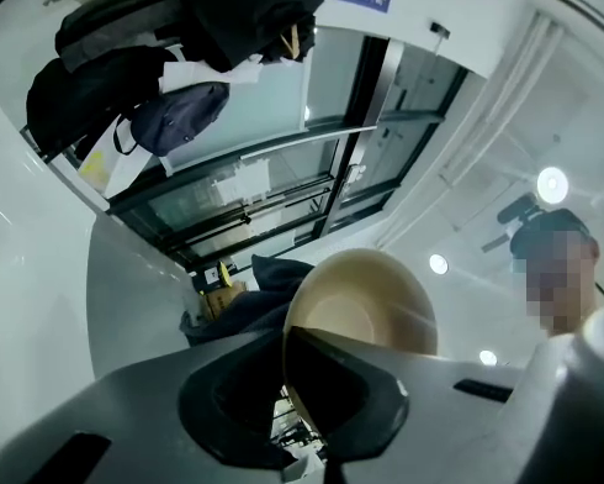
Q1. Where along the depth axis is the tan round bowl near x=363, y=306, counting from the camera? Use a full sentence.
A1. In this image, the depth of the tan round bowl near x=363, y=306 is roughly 0.5ft.

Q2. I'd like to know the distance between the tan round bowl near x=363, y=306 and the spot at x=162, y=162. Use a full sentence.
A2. The estimated distance from the spot at x=162, y=162 to the tan round bowl near x=363, y=306 is 5.3ft.

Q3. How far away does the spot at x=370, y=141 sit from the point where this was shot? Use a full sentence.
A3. Looking through the camera, the spot at x=370, y=141 is about 7.4ft away.

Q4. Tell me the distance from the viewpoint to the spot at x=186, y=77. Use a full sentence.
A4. The distance from the camera to the spot at x=186, y=77 comes out to 1.3ft.

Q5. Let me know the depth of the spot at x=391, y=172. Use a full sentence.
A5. From where the picture was taken, the spot at x=391, y=172 is about 11.2ft away.

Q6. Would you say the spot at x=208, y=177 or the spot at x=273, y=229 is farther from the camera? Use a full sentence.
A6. Of the spot at x=208, y=177 and the spot at x=273, y=229, the one farther from the camera is the spot at x=273, y=229.

